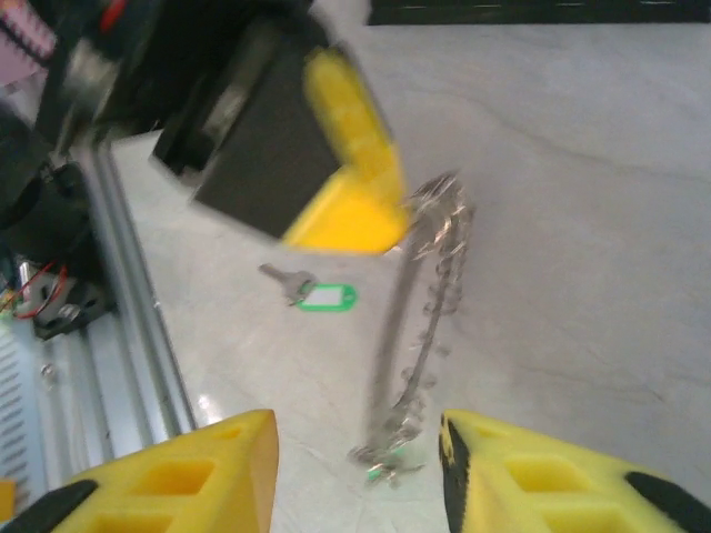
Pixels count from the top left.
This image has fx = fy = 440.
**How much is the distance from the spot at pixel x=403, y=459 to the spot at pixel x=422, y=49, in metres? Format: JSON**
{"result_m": 0.416}

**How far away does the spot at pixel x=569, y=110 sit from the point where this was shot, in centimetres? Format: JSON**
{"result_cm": 40.2}

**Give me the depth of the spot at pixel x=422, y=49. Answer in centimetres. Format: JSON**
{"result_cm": 47.7}

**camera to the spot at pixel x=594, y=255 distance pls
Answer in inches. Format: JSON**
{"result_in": 12.9}

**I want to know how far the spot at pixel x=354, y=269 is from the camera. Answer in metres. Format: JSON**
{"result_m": 0.355}

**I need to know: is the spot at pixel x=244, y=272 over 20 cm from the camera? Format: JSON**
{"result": true}

